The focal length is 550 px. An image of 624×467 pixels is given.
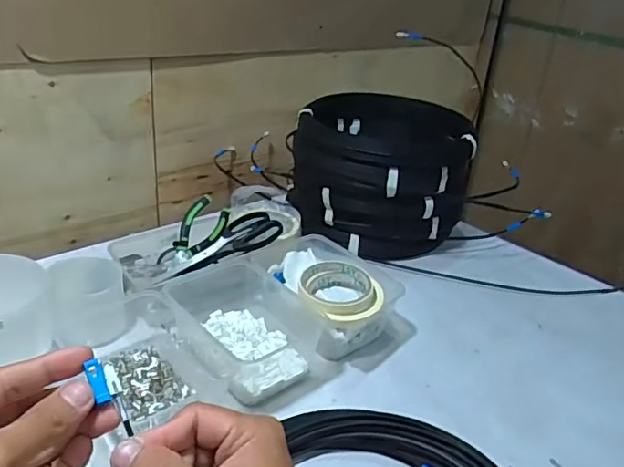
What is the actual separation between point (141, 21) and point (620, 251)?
120.7 cm

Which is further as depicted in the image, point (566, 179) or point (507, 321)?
point (566, 179)

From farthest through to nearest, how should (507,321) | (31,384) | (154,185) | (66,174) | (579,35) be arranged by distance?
(579,35) → (154,185) → (66,174) → (507,321) → (31,384)

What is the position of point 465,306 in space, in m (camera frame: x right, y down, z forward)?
(0.210, 0.099, 0.749)

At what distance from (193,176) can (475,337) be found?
60.8 centimetres

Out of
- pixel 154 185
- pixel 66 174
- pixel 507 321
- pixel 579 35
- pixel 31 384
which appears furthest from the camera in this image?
pixel 579 35

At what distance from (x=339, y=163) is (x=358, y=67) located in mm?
675

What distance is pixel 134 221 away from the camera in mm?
994

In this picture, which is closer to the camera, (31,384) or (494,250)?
(31,384)

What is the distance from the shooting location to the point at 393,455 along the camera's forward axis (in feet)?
1.682

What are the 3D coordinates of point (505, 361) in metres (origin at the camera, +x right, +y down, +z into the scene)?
(0.232, 0.153, 0.655)

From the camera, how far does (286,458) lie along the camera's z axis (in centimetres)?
31.4

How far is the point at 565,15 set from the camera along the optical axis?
1.262 meters

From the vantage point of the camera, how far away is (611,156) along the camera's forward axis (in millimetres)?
1313

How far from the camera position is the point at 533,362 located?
65.7 cm

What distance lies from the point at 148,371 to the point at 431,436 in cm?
29.4

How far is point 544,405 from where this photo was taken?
590 millimetres

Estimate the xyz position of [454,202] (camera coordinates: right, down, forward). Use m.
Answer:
(0.218, -0.047, 0.836)

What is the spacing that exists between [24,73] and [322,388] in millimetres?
602

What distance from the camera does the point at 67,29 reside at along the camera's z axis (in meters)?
0.790

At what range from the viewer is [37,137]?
824 mm

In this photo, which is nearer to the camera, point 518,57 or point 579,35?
point 579,35

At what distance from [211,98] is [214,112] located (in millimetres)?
30
